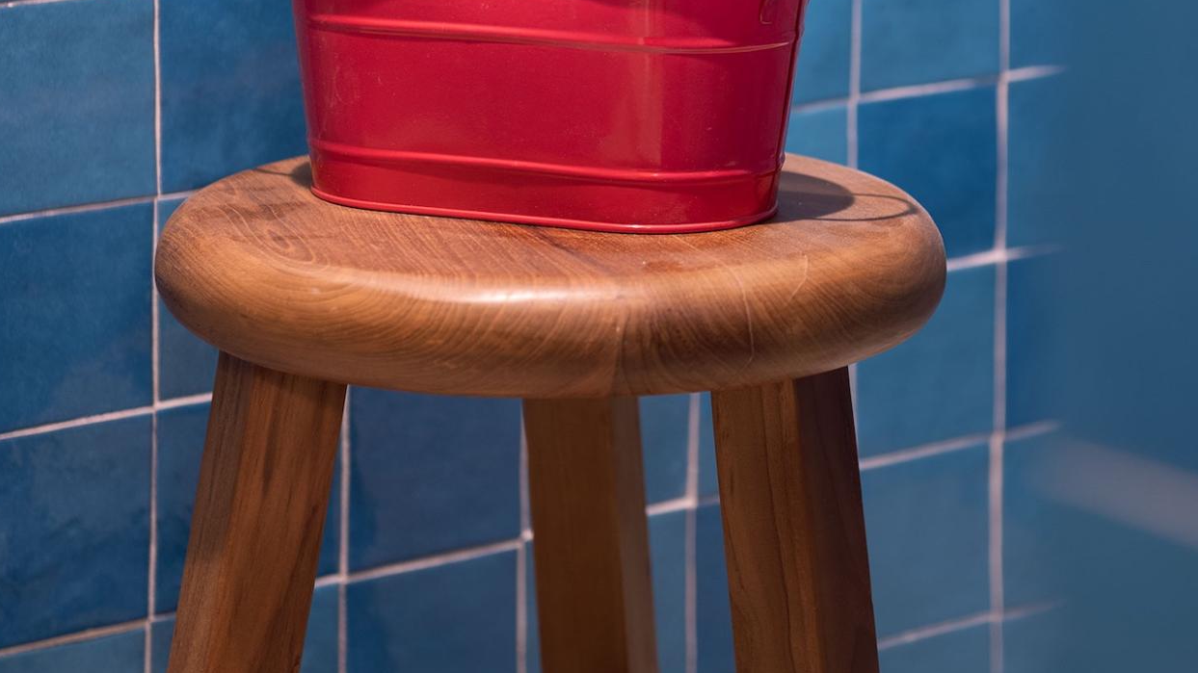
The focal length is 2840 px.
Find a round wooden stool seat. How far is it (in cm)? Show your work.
Location: (550, 287)
Endpoints: (156, 281), (937, 294)
Span in the image = √((937 - 156)² + (294 - 281)²) = 781 px
Actual span ≈ 31.2 cm
Distance = focal length · actual span / span in the image = 2840 · 31.2 / 781 = 113.5 cm
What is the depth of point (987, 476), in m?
1.720
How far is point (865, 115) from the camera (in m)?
1.610
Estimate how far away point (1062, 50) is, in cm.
168.7
